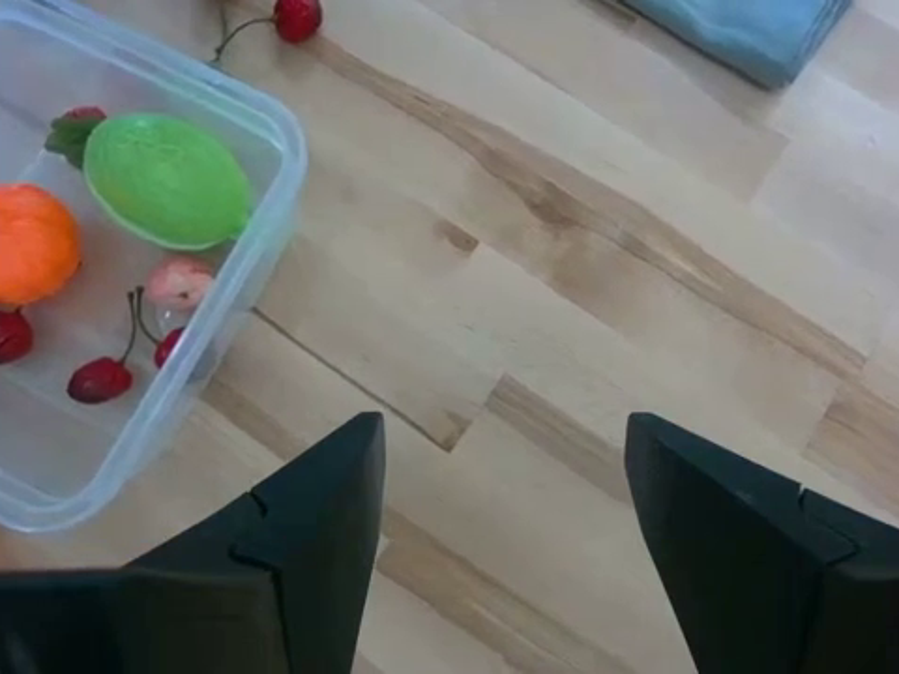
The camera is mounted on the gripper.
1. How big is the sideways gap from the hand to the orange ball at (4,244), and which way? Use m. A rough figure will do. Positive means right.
-0.19
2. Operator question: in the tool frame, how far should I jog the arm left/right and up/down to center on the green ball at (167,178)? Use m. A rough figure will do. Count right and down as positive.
(-0.13, -0.03)
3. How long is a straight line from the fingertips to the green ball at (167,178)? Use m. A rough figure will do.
0.20
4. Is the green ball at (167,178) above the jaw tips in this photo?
yes
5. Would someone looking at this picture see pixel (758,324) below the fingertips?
no
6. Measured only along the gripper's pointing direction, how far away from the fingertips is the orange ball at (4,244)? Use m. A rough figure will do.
0.14
